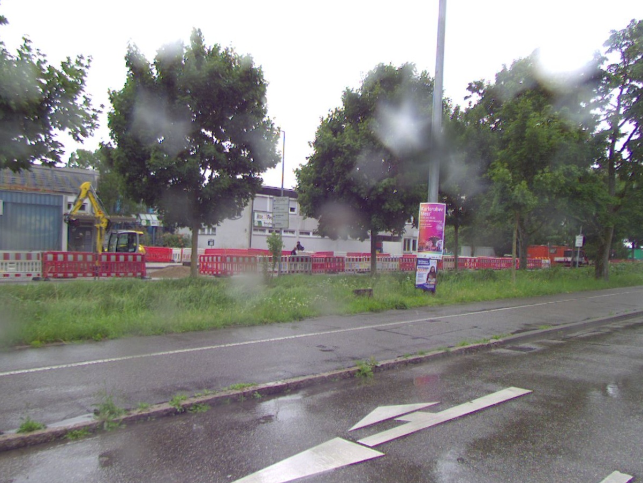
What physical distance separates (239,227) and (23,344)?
122 feet

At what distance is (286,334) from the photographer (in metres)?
8.80

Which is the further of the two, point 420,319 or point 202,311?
point 420,319

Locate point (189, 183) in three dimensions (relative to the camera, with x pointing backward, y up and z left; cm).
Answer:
(-1804, 195, 456)

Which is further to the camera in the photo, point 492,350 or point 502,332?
point 502,332

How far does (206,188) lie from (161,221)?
2.75 metres

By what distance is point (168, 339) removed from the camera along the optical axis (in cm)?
809

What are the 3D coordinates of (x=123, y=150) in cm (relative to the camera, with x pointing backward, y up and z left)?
(-1710, 290, 656)

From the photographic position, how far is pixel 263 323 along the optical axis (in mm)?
10176

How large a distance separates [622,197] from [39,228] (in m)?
30.3

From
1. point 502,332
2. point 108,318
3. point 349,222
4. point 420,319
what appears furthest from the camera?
point 349,222

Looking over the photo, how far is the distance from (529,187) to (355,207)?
389 inches

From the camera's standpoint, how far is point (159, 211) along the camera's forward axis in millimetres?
20580

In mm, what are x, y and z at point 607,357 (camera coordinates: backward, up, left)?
(-8748, -1732, -4407)

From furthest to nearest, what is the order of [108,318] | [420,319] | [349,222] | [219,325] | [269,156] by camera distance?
1. [349,222]
2. [269,156]
3. [420,319]
4. [219,325]
5. [108,318]

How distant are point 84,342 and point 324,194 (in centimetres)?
1857

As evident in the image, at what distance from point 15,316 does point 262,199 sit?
1465 inches

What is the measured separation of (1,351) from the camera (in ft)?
22.2

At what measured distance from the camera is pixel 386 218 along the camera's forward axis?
2461cm

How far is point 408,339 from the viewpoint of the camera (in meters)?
9.19

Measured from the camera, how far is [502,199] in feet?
66.8

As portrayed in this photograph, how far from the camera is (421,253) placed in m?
16.2

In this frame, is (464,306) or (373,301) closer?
(373,301)
